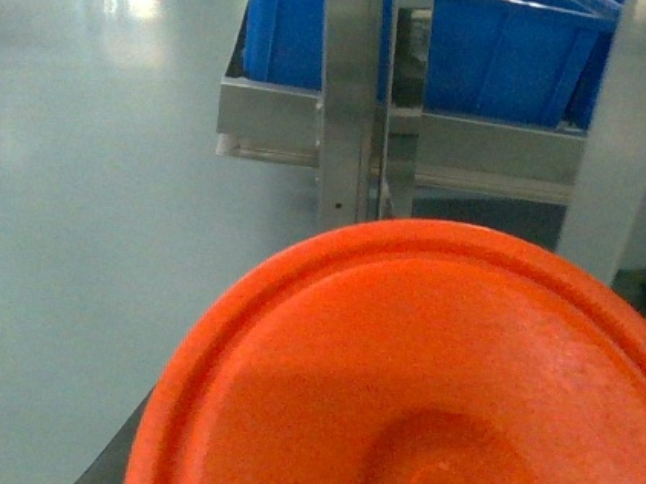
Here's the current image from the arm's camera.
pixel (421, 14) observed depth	25 in
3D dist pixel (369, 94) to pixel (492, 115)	9 in
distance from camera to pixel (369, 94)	29 in
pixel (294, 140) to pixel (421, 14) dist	10 in
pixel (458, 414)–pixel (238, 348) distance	1 in
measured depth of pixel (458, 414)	3 in
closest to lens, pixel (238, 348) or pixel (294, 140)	pixel (238, 348)
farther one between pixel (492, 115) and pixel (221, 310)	pixel (492, 115)
